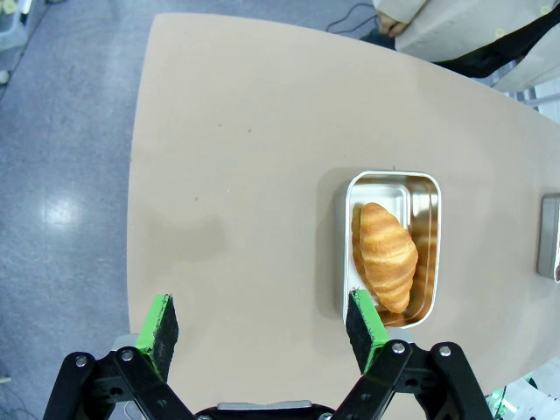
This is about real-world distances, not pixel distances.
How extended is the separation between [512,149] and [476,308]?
283 mm

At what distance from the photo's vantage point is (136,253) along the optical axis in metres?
0.330

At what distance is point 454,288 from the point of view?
1.416 feet

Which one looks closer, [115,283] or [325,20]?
[115,283]

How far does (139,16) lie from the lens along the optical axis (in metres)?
1.052

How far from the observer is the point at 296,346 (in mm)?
381

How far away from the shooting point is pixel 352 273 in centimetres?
38.8

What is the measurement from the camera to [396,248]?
1.136 ft

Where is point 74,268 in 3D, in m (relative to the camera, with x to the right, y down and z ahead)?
(-0.814, 0.213, 1.069)

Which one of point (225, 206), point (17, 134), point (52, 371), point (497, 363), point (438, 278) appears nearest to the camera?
point (225, 206)

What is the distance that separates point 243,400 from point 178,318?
146 millimetres

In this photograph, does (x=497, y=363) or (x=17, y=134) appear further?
(x=17, y=134)

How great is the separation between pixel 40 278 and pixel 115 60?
940 millimetres

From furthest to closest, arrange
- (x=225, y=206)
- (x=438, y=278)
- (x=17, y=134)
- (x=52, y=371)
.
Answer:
(x=52, y=371) > (x=17, y=134) > (x=438, y=278) > (x=225, y=206)

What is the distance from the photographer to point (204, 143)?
1.106 feet

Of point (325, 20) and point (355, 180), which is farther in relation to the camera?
point (325, 20)

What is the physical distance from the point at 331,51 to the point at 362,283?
29.9 centimetres

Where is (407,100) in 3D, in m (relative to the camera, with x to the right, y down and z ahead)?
(0.172, -0.155, 0.389)

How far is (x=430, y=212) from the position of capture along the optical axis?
37.2cm

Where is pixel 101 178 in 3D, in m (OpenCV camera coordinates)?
(-0.680, -0.139, 1.074)

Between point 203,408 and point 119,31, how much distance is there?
4.404ft

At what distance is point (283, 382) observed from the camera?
38.2cm

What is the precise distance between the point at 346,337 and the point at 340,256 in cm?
11.3
